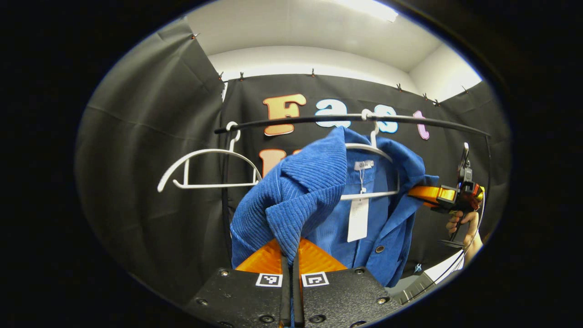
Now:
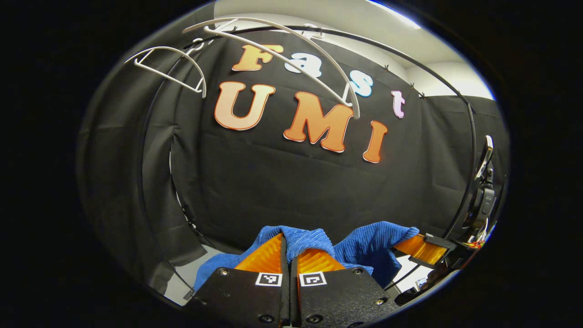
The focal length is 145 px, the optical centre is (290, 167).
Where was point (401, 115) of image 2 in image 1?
[427, 135]
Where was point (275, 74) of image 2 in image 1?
[309, 133]
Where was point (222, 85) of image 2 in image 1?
[262, 154]
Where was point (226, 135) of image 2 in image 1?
hidden
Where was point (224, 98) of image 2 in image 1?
[269, 169]
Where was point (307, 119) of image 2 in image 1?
hidden
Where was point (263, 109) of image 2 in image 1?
hidden
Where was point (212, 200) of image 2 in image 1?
hidden
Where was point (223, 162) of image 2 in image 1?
hidden
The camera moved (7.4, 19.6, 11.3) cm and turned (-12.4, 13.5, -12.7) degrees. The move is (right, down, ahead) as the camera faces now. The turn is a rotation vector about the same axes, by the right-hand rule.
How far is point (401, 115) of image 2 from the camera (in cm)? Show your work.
Match in image 1: (427, 135)
Lens distortion: too large to triangulate
Depth ~ 68.7 cm
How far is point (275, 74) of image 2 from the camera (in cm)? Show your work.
Match in image 1: (309, 133)
Lens distortion: too large to triangulate
Depth ~ 64.7 cm
